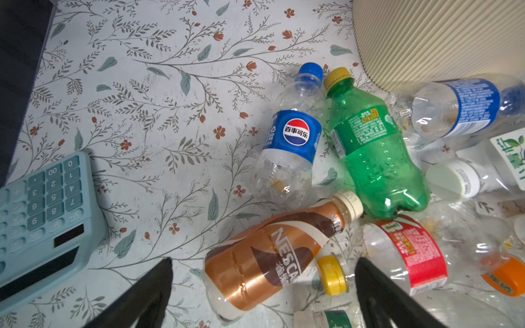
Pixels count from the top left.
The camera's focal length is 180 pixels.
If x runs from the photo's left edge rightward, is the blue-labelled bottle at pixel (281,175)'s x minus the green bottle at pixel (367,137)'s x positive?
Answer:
no
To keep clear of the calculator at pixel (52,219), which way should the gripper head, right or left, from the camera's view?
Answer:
right
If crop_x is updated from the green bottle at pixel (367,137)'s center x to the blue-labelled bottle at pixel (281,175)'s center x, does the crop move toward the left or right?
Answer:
left
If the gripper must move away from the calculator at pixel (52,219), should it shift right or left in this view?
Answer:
right
